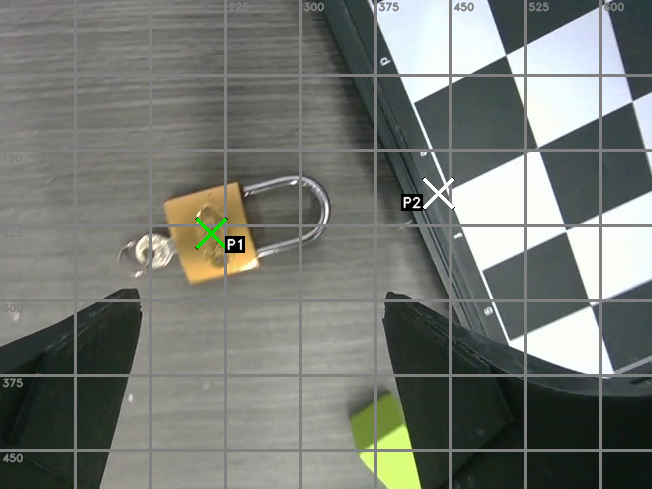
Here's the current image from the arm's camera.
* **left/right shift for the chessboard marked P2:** 68 mm right
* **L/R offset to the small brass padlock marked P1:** 19 mm left
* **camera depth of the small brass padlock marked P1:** 178 mm
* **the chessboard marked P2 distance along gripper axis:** 40 mm
